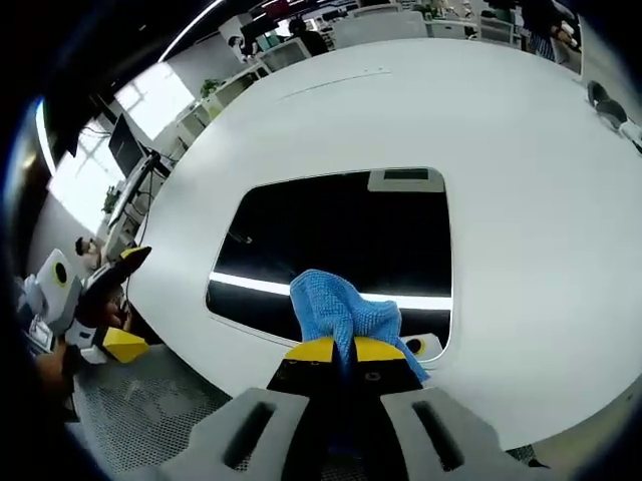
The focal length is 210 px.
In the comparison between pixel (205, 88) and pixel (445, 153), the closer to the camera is pixel (445, 153).
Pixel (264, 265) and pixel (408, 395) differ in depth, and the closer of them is pixel (408, 395).
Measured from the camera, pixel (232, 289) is 19 centimetres away.
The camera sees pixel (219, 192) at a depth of 30 centimetres.
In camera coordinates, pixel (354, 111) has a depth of 28 centimetres.
